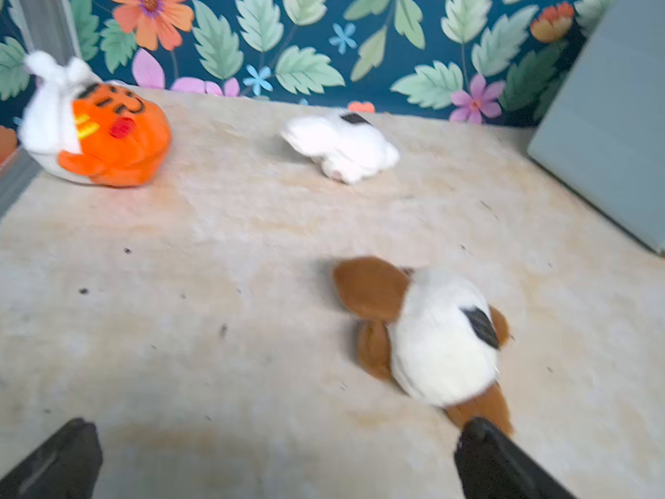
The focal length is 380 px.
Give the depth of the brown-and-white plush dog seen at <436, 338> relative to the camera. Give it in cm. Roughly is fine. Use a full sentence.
From where the picture was taken, the brown-and-white plush dog seen at <436, 338> is about 18 centimetres away.

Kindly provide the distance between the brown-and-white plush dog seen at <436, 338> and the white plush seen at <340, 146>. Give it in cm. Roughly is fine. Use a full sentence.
distance from the brown-and-white plush dog seen at <436, 338> to the white plush seen at <340, 146> is roughly 16 centimetres

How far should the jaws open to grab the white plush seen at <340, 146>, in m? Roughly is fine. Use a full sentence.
The breadth of the white plush seen at <340, 146> is about 0.05 metres.

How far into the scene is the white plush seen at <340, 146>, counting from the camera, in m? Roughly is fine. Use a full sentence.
Looking through the camera, the white plush seen at <340, 146> is about 0.30 metres away.

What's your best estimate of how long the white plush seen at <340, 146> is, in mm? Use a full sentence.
The real-world length of the white plush seen at <340, 146> comes to approximately 74 millimetres.

